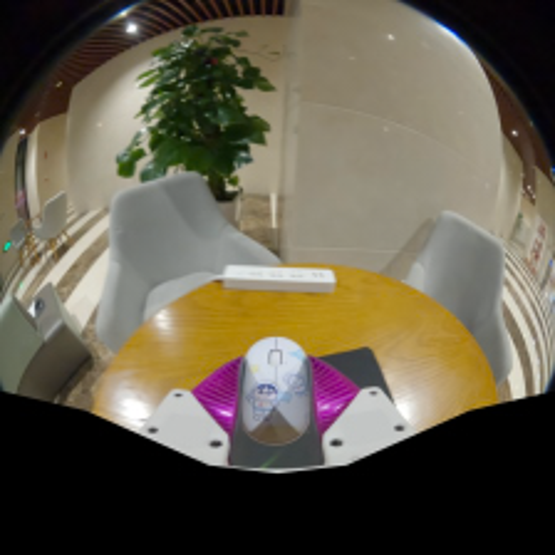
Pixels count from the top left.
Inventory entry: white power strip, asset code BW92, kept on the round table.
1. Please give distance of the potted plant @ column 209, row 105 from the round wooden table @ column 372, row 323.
It comes to 1.252 metres.
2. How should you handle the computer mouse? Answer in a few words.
Grip its sides gently, avoiding the buttons.
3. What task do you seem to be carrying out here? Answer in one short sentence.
I seem to be picking up or placing a computer mouse at a table.
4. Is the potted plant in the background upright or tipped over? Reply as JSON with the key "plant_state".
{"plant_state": "upright"}
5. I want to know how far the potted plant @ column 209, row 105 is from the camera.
It's about 0.848 metres away.
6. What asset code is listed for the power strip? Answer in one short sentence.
The power strip's asset code is BW92.
